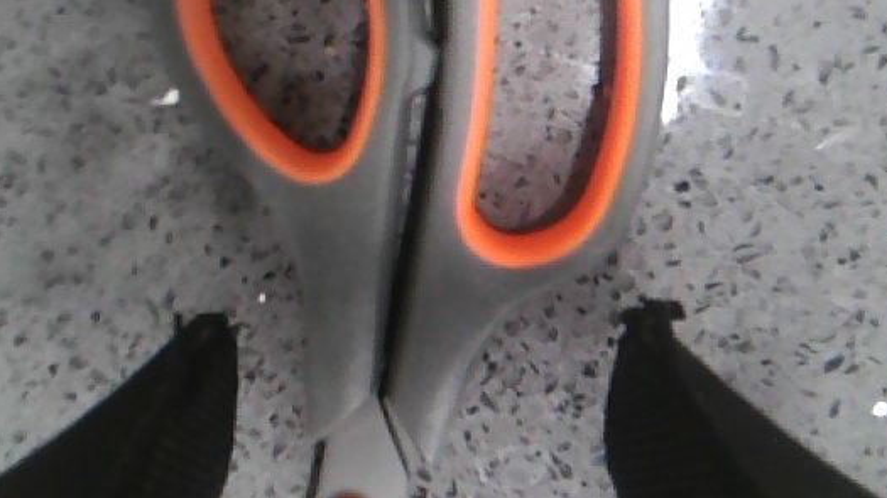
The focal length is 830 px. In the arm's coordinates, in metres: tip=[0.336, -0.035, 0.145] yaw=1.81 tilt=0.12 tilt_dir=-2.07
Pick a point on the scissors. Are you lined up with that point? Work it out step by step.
Scissors: at (409, 281)
Spot straight below the gripper: (432, 319)
Offset right in the picture ≈ -0.004 m
Offset up in the picture ≈ 0.005 m
Picture right, in the arm's axes = (cos(yaw), sin(yaw)) = (cos(1.81), sin(1.81)) = (-0.237, 0.972)
Picture up, in the arm's axes = (-sin(yaw), cos(yaw)) = (-0.972, -0.237)
Move = offset right × picture right + offset up × picture up = -0.004 × (-0.237, 0.972) + 0.005 × (-0.972, -0.237) = (-0.004, -0.005) m
Goal = tip + move = (0.336, -0.035) + (-0.004, -0.005) = (0.332, -0.040) m
Length of the move = √((-0.004)² + (-0.005)²) = 0.006 m
Lined up (within 0.02 m)? 0.006 < 0.02, so yes
